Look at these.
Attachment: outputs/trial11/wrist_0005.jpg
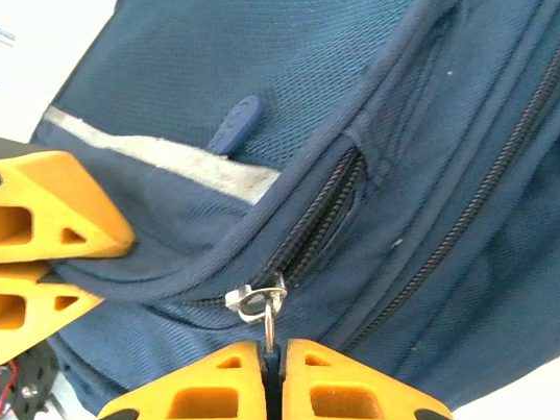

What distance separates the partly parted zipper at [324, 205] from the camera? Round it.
approx. 10 centimetres
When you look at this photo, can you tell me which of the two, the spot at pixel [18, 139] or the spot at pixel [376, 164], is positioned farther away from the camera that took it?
the spot at pixel [18, 139]
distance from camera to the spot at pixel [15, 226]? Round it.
approx. 11 centimetres
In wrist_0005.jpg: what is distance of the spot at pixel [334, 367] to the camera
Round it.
approx. 8 centimetres
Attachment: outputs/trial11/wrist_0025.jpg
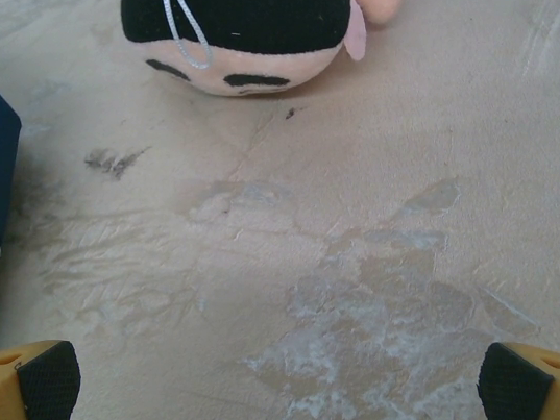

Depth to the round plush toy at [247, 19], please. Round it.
approx. 16 centimetres
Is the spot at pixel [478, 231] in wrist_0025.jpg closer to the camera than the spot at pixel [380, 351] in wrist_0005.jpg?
nope
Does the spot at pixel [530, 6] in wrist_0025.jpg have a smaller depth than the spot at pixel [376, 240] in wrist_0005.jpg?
nope
